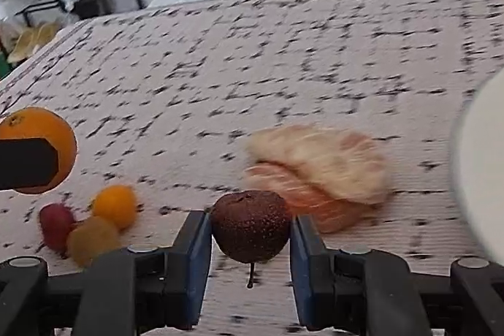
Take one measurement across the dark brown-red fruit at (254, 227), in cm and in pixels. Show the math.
Actual span: about 2.0 cm
Edges: (222, 252), (287, 203)
Span in the image = sqrt((287 - 222)^2 + (252 - 203)^2) = 81 px
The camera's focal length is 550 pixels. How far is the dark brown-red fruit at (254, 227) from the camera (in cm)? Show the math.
Depth = focal length * actual span / span in the image = 550 * 2.0 / 81 = 13.6 cm
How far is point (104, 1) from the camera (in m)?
1.836
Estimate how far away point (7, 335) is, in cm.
6.6
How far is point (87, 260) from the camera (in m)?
0.240
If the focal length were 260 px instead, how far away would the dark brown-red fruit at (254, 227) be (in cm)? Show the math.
Depth = focal length * actual span / span in the image = 260 * 2.0 / 81 = 6.4 cm
